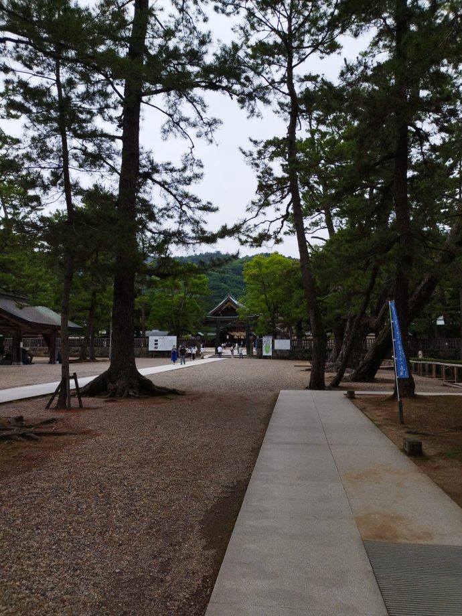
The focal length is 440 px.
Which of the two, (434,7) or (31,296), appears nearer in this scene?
(434,7)

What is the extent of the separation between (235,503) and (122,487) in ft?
3.75

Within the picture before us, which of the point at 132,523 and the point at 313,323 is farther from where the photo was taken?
the point at 313,323

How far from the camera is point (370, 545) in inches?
120

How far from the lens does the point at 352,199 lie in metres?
13.6

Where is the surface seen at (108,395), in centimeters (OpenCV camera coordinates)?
(-320, 229, 1155)

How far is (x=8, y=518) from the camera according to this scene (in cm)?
350

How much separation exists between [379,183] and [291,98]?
168 inches

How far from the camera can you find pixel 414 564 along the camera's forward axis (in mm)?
2797

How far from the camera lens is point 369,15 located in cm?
740

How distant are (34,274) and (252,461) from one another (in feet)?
61.2

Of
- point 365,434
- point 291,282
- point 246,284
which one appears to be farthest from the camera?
point 246,284

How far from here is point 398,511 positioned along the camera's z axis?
3695 millimetres

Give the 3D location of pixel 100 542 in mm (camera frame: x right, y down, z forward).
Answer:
(-915, 1644, 3100)

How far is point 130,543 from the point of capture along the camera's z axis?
3.09m

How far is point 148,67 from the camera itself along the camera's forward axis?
6930 mm

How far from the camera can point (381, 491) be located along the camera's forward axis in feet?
13.9

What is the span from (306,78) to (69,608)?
1339 centimetres

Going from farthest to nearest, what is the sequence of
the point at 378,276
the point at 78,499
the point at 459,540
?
the point at 378,276
the point at 78,499
the point at 459,540

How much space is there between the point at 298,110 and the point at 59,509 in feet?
43.5

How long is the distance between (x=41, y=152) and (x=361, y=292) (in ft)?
35.9

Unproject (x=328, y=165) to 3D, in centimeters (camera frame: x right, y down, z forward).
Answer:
(247, -363, 1121)

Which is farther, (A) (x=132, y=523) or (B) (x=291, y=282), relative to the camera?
(B) (x=291, y=282)
